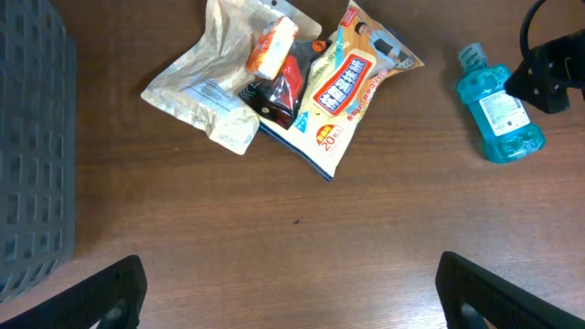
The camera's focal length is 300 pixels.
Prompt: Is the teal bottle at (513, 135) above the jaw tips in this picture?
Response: yes

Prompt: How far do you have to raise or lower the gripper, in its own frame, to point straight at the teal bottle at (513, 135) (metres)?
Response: 0.069 down

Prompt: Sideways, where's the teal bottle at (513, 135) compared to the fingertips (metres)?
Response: 0.303 right

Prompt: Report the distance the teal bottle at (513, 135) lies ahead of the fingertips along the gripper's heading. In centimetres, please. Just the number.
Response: 31.1

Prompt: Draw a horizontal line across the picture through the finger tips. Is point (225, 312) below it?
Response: yes

